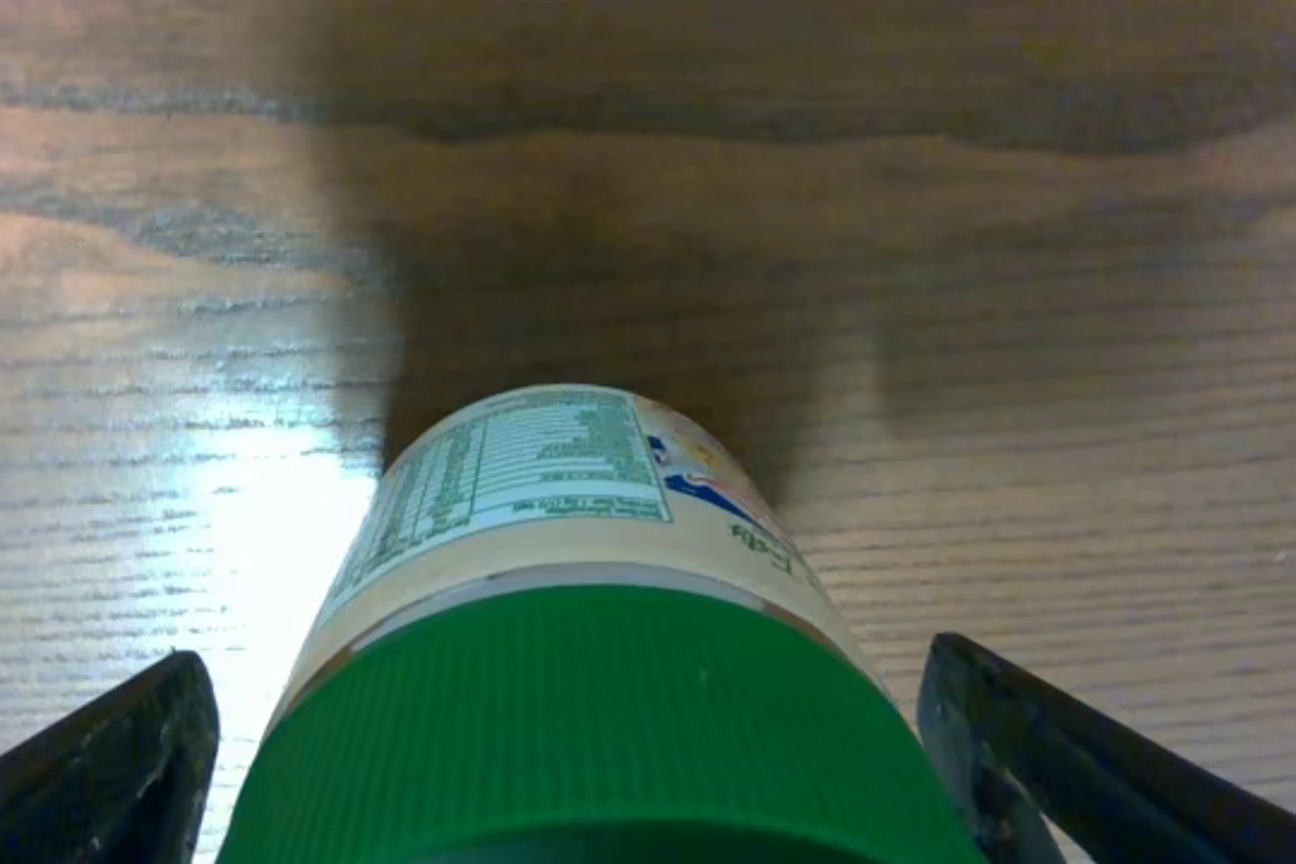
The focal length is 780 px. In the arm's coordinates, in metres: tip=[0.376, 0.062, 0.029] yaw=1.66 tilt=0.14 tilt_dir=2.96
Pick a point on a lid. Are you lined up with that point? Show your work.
Lid: pixel (603, 721)
Where the gripper would land: (543, 566)
Error right in the image ≈ 0.003 m
Error up in the image ≈ 0.023 m, after correcting for the viewing angle (in raw pixels, the point is below the landing spot)
Image right, in the arm's axes = (cos(yaw), sin(yaw)) = (cos(1.66), sin(1.66)) = (-0.089, 0.996)
Image up, in the arm's axes = (-sin(yaw), cos(yaw)) = (-0.996, -0.089)
Move = error right · image right + error up · image up = 0.003 · (-0.089, 0.996) + 0.023 · (-0.996, -0.089) = (-0.023, 0.001) m
Target = tip + move = (0.376, 0.062) + (-0.023, 0.001) = (0.353, 0.063) m
Length of the move = √((-0.023)² + 0.001²) = 0.023 m
Lined up (within 0.02 m)? 0.023 ≥ 0.02, so no
